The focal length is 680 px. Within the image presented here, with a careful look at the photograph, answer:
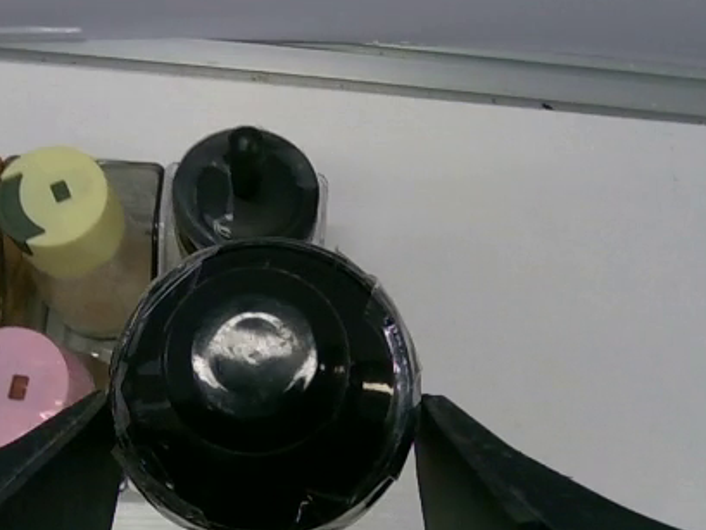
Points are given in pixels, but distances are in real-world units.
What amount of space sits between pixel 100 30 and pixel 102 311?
218mm

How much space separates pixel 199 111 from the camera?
1.393ft

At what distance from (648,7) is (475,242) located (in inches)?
6.76

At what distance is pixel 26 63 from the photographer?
433mm

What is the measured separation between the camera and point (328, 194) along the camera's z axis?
412 millimetres

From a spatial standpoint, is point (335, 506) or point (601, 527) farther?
point (335, 506)

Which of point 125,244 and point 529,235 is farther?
point 529,235

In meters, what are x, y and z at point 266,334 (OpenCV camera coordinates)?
(-0.016, 0.013, 0.123)

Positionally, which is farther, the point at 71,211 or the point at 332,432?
the point at 71,211

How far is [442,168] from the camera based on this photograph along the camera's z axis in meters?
0.43

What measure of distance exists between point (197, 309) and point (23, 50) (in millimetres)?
399

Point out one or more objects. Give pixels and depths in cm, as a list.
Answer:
- black knob cap (263, 358): 12.1 cm
- yellow-capped bottle (63, 202): 27.2 cm
- pink-capped bottle (14, 385): 24.2 cm

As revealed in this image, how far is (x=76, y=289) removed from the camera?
301 mm

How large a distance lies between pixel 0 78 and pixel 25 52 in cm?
3.3

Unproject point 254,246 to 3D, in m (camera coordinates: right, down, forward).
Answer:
(-0.020, -0.004, 0.136)

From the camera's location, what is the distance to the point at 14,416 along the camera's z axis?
0.782 feet

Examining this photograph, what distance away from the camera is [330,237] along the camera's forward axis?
401 mm

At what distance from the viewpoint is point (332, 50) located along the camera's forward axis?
1.507 feet
